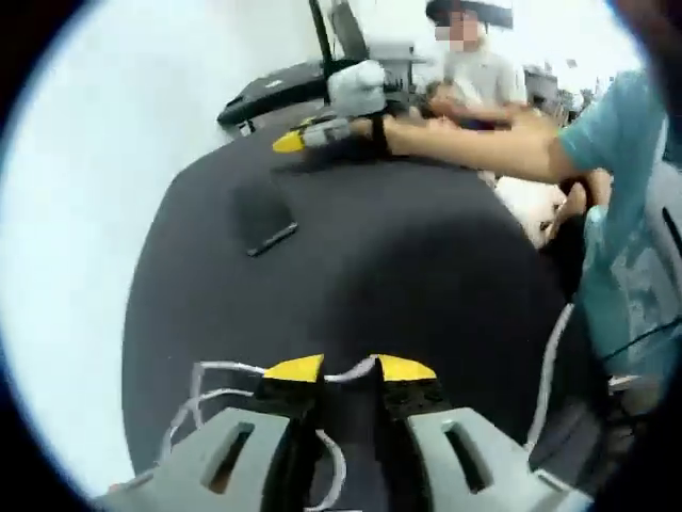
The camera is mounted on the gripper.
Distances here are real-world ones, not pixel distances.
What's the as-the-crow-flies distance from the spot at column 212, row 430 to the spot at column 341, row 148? 39.0 cm.
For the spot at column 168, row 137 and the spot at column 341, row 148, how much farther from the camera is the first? 13.1 cm.
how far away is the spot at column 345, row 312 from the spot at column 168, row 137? 77.2 cm.
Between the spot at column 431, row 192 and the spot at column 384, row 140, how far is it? 10.0 cm.
